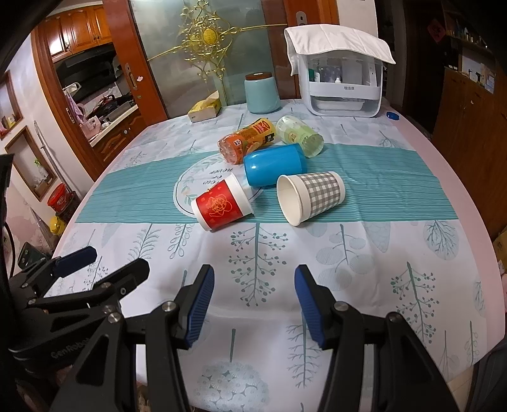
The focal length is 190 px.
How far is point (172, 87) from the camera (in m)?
0.659
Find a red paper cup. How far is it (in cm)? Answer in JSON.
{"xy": [221, 202], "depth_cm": 26.4}
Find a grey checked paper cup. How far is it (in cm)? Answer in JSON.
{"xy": [311, 196], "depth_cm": 24.0}
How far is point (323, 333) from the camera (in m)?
0.068
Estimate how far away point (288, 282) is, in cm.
23.1
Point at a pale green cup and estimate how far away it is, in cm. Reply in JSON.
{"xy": [299, 135], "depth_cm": 35.1}
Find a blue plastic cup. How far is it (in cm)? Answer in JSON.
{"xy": [273, 165], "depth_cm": 30.5}
